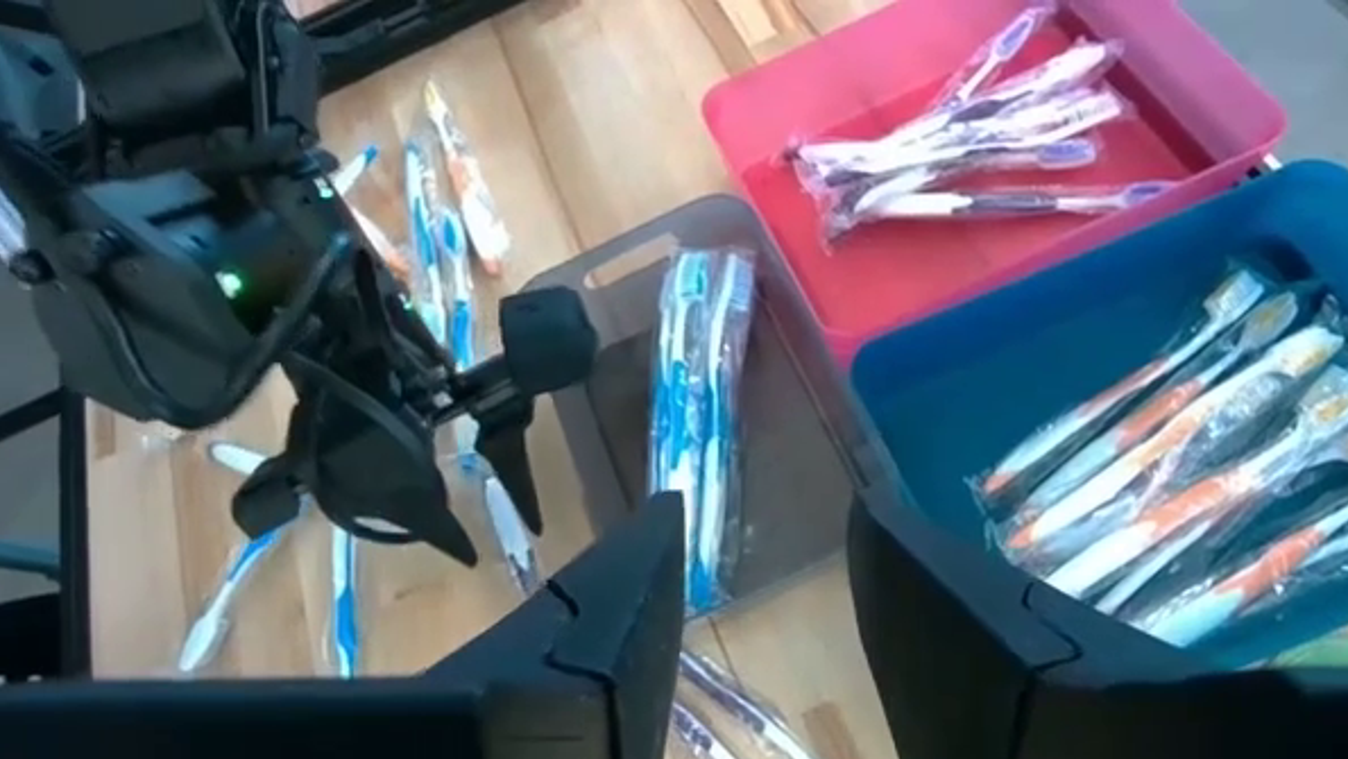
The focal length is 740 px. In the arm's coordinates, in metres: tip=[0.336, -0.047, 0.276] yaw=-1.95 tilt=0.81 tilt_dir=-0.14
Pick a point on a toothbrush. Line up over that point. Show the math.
Toothbrush: pixel (1238, 295)
Where the gripper would land: (873, 666)
Error right in the picture ≈ 0.199 m
Error up in the picture ≈ 0.176 m
Picture right, in the arm's axes = (cos(yaw), sin(yaw)) = (cos(-1.95), sin(-1.95)) = (-0.370, -0.929)
Picture up, in the arm's axes = (-sin(yaw), cos(yaw)) = (0.929, -0.370)
Move = error right × picture right + error up × picture up = 0.199 × (-0.370, -0.929) + 0.176 × (0.929, -0.370) = (0.090, -0.250) m
Goal = tip + move = (0.336, -0.047) + (0.090, -0.250) = (0.426, -0.297) m
Distance to move = √(0.090² + (-0.250)²) = 0.266 m
Lined up to begin with (within 0.02 m)? 0.266 ≥ 0.02, so no
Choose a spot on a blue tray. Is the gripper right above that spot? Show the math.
Blue tray: pixel (970, 374)
Where the gripper would land: (873, 666)
Error right in the picture ≈ 0.063 m
Error up in the picture ≈ 0.149 m
Picture right, in the arm's axes = (cos(yaw), sin(yaw)) = (cos(-1.95), sin(-1.95)) = (-0.370, -0.929)
Picture up, in the arm's axes = (-sin(yaw), cos(yaw)) = (0.929, -0.370)
Move = error right × picture right + error up × picture up = 0.063 × (-0.370, -0.929) + 0.149 × (0.929, -0.370) = (0.115, -0.114) m
Goal = tip + move = (0.336, -0.047) + (0.115, -0.114) = (0.451, -0.161) m
Distance to move = √(0.115² + (-0.114)²) = 0.162 m
Lined up (within 0.02 m)? 0.162 ≥ 0.02, so no
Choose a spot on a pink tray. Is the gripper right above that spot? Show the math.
Pink tray: pixel (843, 89)
Where the gripper would land: (873, 666)
Error right in the picture ≈ 0.011 m, after correcting for the viewing angle (in raw pixels, the point is left of the landing spot)
Error up in the picture ≈ 0.335 m
Picture right, in the arm's axes = (cos(yaw), sin(yaw)) = (cos(-1.95), sin(-1.95)) = (-0.370, -0.929)
Picture up, in the arm's axes = (-sin(yaw), cos(yaw)) = (0.929, -0.370)
Move = error right × picture right + error up × picture up = 0.011 × (-0.370, -0.929) + 0.335 × (0.929, -0.370) = (0.307, -0.134) m
Goal = tip + move = (0.336, -0.047) + (0.307, -0.134) = (0.643, -0.181) m
Distance to move = √(0.307² + (-0.134)²) = 0.335 m
Lined up (within 0.02 m)? 0.335 ≥ 0.02, so no
